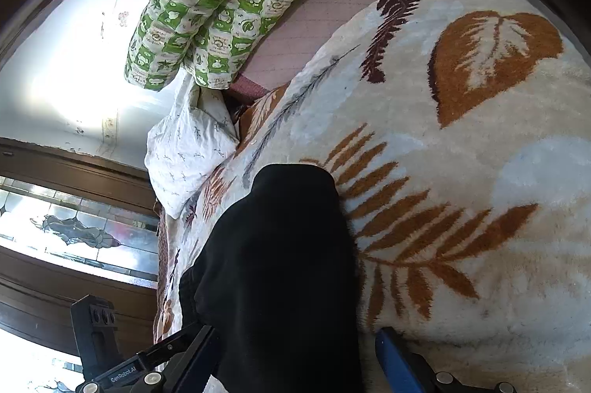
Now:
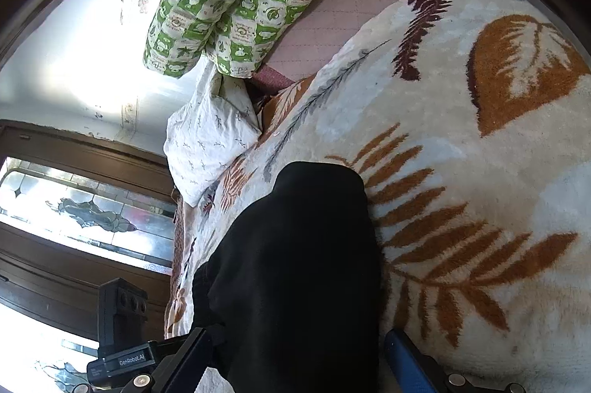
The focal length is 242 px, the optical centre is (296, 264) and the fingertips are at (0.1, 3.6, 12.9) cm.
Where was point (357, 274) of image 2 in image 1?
[332, 263]
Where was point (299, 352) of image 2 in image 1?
[283, 340]
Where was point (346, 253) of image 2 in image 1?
[321, 245]
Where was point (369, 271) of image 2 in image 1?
[343, 259]
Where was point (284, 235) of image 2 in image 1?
[263, 232]
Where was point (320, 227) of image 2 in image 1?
[295, 223]
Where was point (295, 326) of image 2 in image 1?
[278, 316]
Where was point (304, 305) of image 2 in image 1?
[285, 296]
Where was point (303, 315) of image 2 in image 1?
[284, 305]
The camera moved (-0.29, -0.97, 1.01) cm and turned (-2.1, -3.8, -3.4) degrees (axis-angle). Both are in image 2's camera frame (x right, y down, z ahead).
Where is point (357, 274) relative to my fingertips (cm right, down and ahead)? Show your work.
Match in image 1: (332, 263)
Lens distortion: small
With the camera's turn undone = (332, 263) rotated by (2.1, 3.8, 3.4) degrees = (349, 257)
Disparity in y = 257 - 274 = -17 px
Pixels from centre = 257 - 264 = -7 px
Depth = (focal length × move down - pixels from centre × move ahead) / disparity = (242 × (-0.97) - (-7) × 1.01) / (-17) = (-234.74 - (-7.07)) / (-17) = -227.67 / (-17) = 13.4 cm
Right of the camera = (x - centre x) × depth / focal length = (357 - 296) × 13.4 / 242 = 3.4 cm
Down from the camera = (y - centre y) × depth / focal length = (274 - 264) × 13.4 / 242 = 0.6 cm
From the fingertips = (right, down, depth) - fingertips = (3.4, 0.6, 13.4) - (0.1, 3.6, 12.9) = (3.3, -3.0, 0.5) cm
Between the fingers? no
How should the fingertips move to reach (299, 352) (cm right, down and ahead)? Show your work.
Match in image 1: (283, 340)
Lens distortion: too large to triangulate
Estimated depth ≈ 12.1 cm
Right of the camera ≈ 0.2 cm
Down from the camera ≈ 4.6 cm
From the fingertips = (right, down, depth) - fingertips = (0.2, 4.6, 12.1) - (0.1, 3.6, 12.9) = (0.1, 1.0, -0.8) cm
Between the fingers? yes
